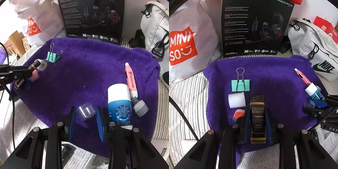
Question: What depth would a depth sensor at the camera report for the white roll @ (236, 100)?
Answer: 14.5 cm.

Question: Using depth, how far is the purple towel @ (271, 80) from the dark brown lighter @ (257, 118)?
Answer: 13.0 cm.

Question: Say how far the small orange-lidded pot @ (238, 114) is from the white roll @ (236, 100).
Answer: 2.7 cm.

